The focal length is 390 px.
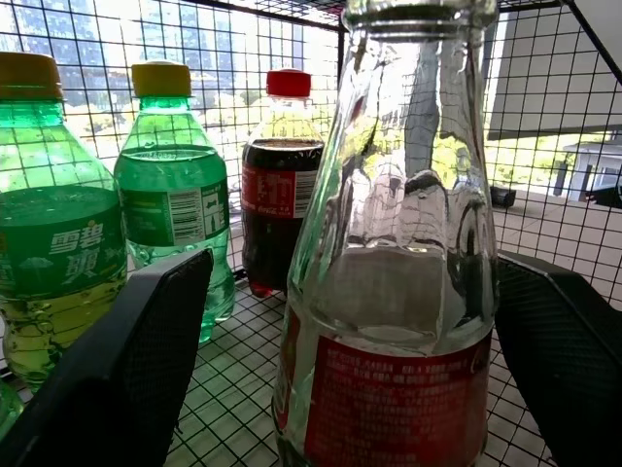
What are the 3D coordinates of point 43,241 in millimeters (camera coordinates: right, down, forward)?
(-111, 4, 158)

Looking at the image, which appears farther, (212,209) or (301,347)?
(212,209)

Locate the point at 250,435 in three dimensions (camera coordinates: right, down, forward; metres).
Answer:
(-0.029, 0.097, 0.181)

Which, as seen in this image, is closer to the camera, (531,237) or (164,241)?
(164,241)

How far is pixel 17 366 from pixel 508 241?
0.43 m

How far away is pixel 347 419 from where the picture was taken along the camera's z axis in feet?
0.26

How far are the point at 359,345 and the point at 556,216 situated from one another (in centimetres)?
52.0

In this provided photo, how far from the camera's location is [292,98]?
0.25 meters

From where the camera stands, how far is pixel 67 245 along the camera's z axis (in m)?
0.16

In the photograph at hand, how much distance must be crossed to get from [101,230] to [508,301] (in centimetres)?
16.7

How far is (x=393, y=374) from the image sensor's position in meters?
0.07

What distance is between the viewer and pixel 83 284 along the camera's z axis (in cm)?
17.2

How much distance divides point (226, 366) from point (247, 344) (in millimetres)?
22

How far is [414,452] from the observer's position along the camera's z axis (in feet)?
0.25

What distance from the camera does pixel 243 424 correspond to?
7.37 inches

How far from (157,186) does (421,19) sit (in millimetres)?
162

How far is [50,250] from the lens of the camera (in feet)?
0.53

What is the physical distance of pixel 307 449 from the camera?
84mm

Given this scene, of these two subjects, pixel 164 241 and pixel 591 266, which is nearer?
pixel 164 241

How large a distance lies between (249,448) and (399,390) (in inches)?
5.14

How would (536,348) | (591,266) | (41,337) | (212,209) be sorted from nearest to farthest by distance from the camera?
(536,348), (41,337), (212,209), (591,266)

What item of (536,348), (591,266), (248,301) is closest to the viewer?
(536,348)

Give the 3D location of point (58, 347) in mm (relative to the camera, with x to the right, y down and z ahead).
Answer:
(-117, 54, 176)
